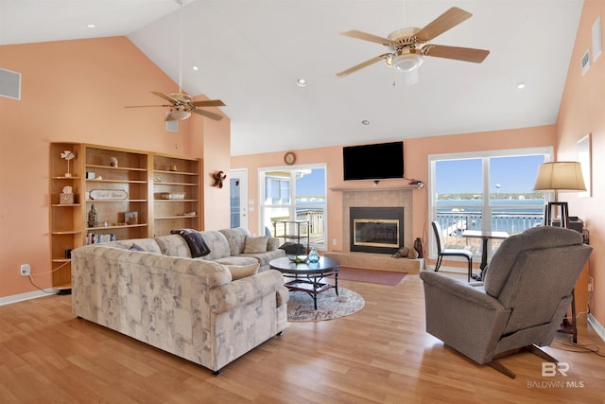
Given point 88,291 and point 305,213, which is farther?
point 305,213

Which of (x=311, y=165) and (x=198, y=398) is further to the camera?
(x=311, y=165)

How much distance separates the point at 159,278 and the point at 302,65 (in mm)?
3888

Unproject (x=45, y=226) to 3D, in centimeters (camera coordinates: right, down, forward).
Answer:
(-370, 35, 460)

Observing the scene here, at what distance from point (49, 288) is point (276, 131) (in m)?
4.80

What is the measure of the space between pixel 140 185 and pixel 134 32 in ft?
8.63

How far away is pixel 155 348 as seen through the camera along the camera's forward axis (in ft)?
9.52

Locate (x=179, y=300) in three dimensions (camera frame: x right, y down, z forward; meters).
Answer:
(-0.99, 0.79, 2.57)

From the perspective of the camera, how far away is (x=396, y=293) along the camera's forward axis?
454cm

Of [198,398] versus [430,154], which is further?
[430,154]

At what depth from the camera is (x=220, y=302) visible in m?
2.34

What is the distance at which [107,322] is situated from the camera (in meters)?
3.24

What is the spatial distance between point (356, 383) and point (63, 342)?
8.99 feet

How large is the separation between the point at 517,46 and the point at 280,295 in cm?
425

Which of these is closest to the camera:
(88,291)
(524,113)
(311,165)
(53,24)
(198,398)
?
(198,398)

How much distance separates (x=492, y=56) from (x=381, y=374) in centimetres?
419

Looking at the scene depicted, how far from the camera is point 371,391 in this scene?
7.27 ft

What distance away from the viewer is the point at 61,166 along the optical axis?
4812 mm

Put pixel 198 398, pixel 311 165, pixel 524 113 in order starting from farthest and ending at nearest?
pixel 311 165
pixel 524 113
pixel 198 398

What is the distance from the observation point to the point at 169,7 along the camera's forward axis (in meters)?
4.59

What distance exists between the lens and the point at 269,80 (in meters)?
5.57

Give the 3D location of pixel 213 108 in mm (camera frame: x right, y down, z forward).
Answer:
(-1866, -1954, 6668)

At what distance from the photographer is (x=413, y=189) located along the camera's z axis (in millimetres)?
6234
